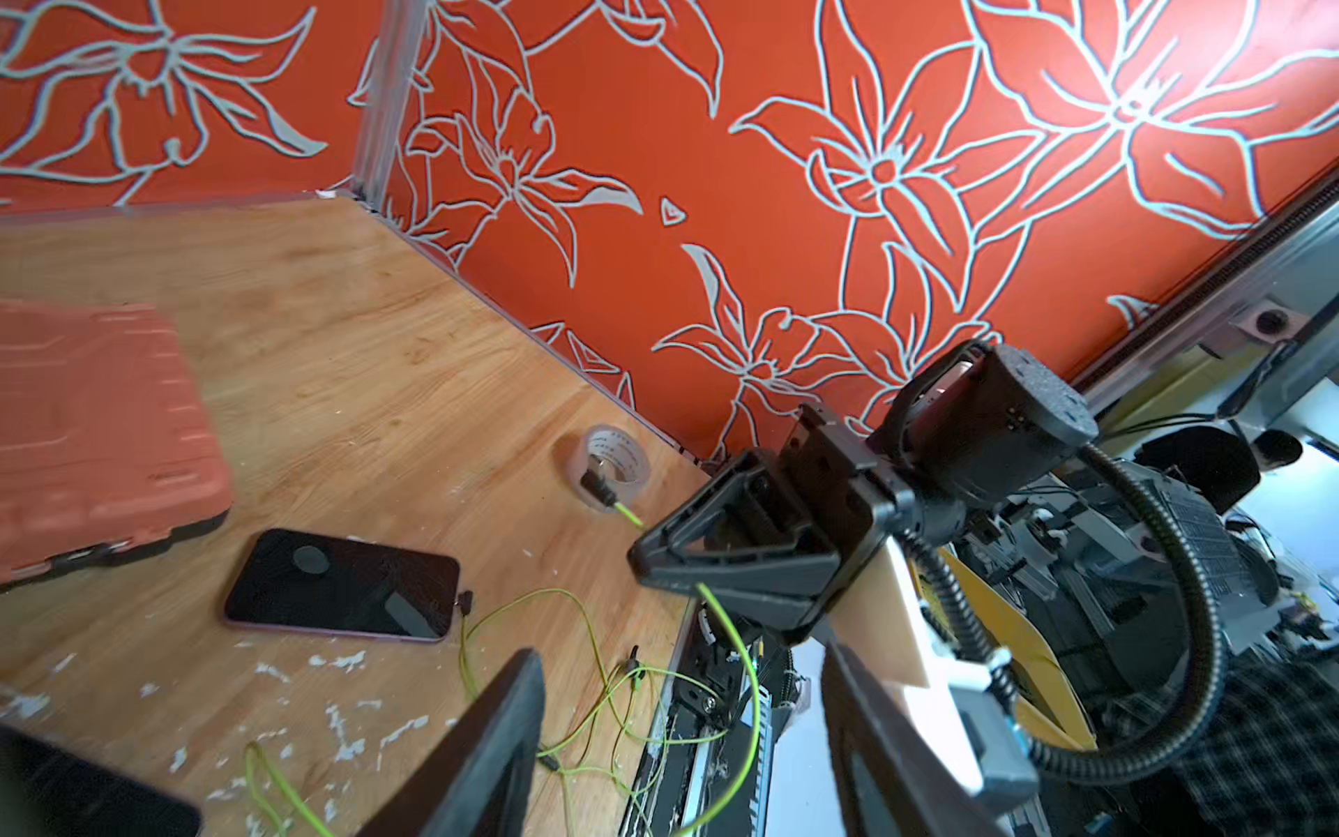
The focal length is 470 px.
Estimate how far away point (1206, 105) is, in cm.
49.6
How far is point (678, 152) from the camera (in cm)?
64.0
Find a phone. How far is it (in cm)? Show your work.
Location: (314, 582)
Edges: (336, 632), (348, 540)
Size in pixels = √((348 − 336)² + (632 − 540)²) = 93 px
Physical size ≈ 6.8 cm
Distance = focal length × physical size / size in pixels = 470 × 6.8 / 93 = 34.4 cm
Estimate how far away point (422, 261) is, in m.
0.706
